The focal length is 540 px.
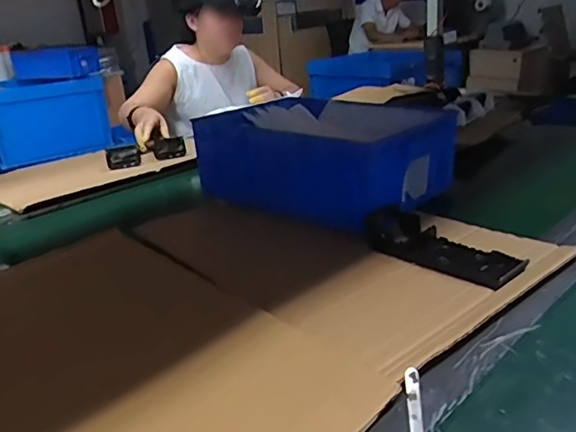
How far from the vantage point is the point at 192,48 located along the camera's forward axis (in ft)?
5.958

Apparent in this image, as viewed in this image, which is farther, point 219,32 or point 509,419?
point 219,32

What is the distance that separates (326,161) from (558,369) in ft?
1.438

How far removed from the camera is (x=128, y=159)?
1.299 meters

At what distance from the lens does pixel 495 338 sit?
0.569 metres

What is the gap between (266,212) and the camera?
37.50 inches

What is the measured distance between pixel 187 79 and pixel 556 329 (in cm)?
150.8

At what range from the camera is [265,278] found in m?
0.717

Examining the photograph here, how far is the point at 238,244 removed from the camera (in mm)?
870

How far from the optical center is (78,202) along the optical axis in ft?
3.710

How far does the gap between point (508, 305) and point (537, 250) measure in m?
0.183

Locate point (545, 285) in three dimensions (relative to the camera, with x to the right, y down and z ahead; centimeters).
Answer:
(31.2, 8.4, 65.0)

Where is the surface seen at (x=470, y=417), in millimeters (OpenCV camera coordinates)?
(160, 176, 470)

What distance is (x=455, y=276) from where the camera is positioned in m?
0.684

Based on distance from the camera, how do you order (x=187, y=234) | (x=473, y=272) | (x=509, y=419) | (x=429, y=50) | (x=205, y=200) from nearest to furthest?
(x=509, y=419), (x=473, y=272), (x=187, y=234), (x=205, y=200), (x=429, y=50)

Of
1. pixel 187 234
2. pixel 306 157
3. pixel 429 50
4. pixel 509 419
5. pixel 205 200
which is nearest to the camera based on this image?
pixel 509 419

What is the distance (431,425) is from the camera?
462 mm

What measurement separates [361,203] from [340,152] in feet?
0.282

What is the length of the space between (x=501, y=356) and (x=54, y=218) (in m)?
0.881

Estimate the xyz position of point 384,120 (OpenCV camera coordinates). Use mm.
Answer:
(164, -161, 908)

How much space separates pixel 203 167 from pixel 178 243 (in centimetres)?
16.5

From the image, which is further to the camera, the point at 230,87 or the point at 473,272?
the point at 230,87

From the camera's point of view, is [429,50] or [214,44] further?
[429,50]
